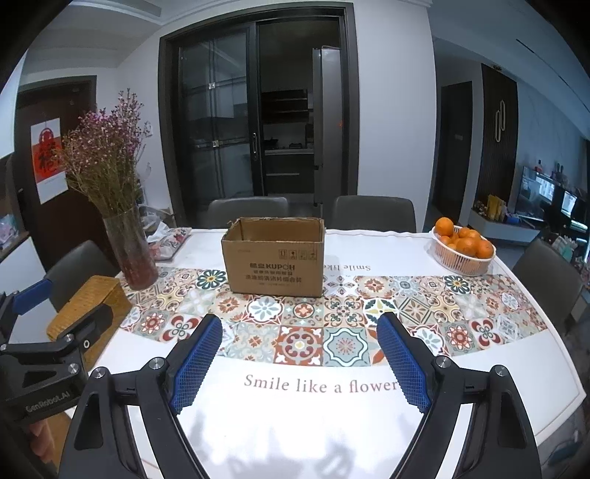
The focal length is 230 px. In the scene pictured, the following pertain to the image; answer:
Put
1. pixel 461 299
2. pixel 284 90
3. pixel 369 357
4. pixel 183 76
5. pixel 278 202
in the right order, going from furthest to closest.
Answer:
1. pixel 284 90
2. pixel 183 76
3. pixel 278 202
4. pixel 461 299
5. pixel 369 357

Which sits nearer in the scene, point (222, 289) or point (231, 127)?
point (222, 289)

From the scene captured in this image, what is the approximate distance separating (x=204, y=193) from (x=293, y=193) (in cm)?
194.7

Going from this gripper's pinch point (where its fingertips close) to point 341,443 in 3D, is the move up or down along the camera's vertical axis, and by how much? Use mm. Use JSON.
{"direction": "down", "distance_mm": 252}

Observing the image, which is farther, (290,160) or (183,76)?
(290,160)

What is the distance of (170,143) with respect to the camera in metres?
1.517

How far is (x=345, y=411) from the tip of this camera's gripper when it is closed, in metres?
0.291

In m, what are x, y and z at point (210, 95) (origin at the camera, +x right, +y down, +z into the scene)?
(-0.694, -1.244, 1.374)

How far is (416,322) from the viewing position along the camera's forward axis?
0.452 m

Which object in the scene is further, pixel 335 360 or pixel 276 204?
pixel 276 204

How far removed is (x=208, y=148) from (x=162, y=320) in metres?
1.586

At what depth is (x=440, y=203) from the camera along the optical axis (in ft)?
9.478

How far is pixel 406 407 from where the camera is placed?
28.9 centimetres

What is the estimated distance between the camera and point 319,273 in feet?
1.663

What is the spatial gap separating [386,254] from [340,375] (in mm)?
464

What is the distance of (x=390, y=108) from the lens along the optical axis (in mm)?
1239

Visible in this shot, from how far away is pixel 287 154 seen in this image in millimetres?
3275

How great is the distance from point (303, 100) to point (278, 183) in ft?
4.719

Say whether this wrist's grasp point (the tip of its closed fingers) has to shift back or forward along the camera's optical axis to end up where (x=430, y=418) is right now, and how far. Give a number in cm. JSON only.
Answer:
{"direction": "back", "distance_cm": 8.1}

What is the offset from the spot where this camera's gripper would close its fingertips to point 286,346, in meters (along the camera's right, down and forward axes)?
(-0.025, 0.147, 0.298)

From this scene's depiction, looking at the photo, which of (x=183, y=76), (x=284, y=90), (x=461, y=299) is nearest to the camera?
(x=461, y=299)

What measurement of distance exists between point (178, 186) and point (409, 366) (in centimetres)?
209.8

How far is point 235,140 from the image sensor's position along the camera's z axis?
1569 millimetres

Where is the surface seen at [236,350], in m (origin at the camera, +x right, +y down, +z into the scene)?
(-0.125, 0.195, 0.415)

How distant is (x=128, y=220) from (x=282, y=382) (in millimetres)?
557

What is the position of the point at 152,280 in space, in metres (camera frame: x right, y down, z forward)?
(-0.454, 0.082, 0.600)

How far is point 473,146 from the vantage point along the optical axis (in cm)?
197.1
